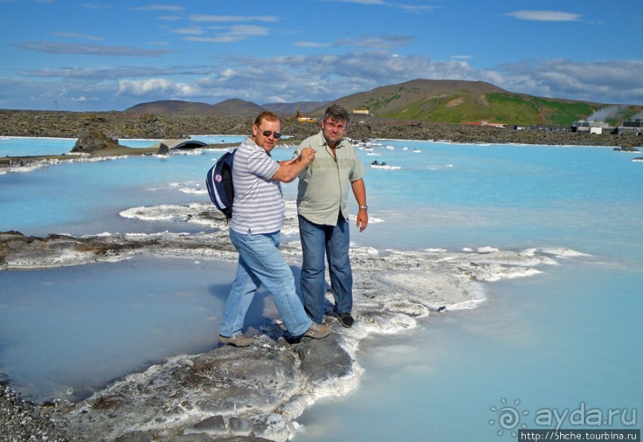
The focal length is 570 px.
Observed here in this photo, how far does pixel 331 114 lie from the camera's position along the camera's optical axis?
13.0ft

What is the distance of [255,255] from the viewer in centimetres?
360

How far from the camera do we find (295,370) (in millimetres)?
3711

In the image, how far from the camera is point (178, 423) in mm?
3039

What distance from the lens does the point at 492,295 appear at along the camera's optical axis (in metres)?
5.35

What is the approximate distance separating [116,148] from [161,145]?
2228mm

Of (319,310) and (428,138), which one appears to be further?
(428,138)

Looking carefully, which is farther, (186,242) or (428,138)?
(428,138)

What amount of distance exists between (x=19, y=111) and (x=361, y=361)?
84409mm

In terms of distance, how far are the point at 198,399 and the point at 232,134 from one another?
41.4 metres

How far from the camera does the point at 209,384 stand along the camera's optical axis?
3449 mm

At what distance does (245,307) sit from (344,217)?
0.97 m

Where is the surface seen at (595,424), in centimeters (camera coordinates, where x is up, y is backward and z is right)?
(-114, -322, 154)

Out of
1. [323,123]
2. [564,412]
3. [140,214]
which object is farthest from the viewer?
[140,214]

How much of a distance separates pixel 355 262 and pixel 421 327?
197cm

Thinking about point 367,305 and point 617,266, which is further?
point 617,266

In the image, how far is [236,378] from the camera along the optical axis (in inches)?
139

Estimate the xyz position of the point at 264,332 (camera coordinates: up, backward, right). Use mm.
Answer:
(-845, -4348, -434)

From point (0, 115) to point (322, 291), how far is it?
198 ft

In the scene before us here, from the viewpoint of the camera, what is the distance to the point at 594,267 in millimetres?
6586

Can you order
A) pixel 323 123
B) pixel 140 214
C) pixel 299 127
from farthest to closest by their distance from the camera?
pixel 299 127, pixel 140 214, pixel 323 123

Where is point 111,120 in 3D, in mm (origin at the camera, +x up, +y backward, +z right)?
(8839, -50562, -18521)

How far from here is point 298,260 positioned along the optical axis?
6562 millimetres
